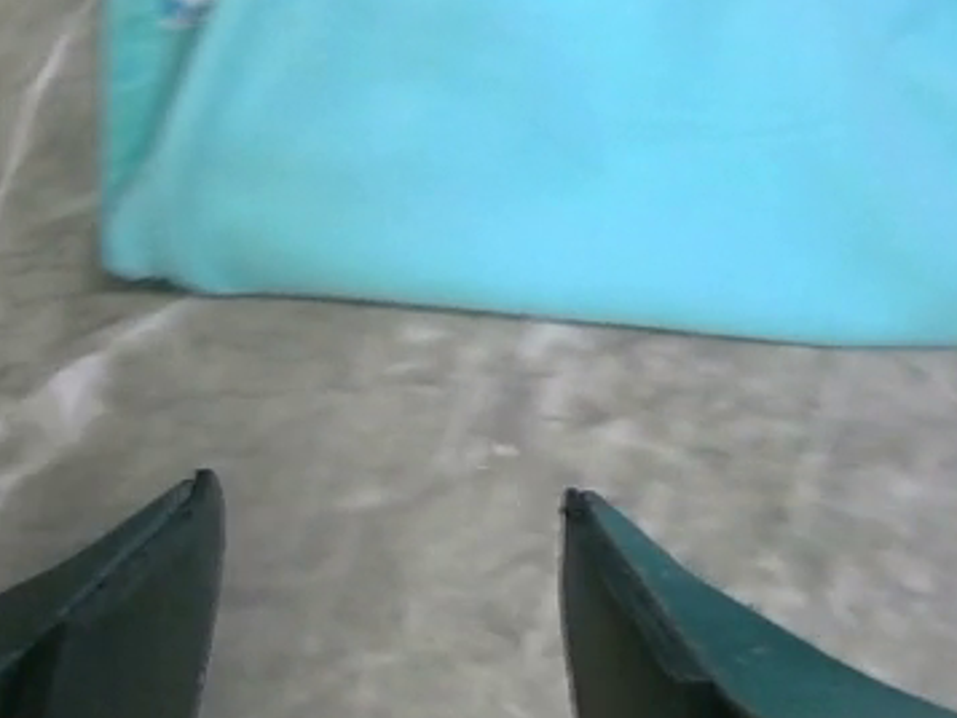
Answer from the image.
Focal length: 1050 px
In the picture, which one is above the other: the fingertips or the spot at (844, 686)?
the fingertips
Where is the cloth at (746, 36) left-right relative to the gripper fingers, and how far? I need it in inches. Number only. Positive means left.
-4.2
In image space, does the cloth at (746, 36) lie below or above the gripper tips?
above
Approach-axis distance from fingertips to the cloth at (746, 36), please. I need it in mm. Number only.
230
